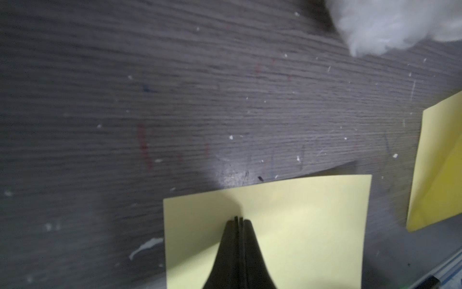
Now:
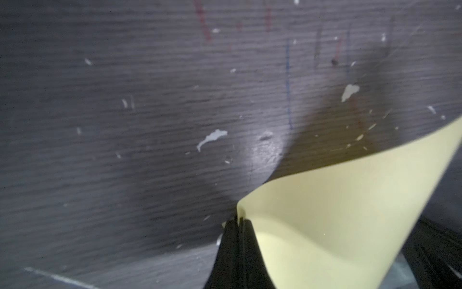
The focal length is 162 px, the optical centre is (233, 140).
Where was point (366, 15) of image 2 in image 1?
[284, 145]
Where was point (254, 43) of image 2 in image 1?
[193, 167]
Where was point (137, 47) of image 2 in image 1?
[72, 177]
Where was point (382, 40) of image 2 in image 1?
[297, 160]
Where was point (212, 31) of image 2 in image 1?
[155, 161]
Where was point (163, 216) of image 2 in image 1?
out of view
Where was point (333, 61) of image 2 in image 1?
[259, 176]
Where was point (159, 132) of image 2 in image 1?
[87, 249]
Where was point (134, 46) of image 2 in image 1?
[69, 176]
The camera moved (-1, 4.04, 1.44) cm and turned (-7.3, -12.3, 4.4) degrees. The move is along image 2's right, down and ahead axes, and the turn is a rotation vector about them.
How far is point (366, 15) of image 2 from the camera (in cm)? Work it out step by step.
In image 1: (284, 145)
Lens distortion: small, but non-square pixels can throw off triangulation
Depth by eye ≈ 7.2 cm
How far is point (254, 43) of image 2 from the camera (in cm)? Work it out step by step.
In image 1: (193, 167)
Lens distortion: small, but non-square pixels can throw off triangulation
Depth by eye ≈ 6.7 cm
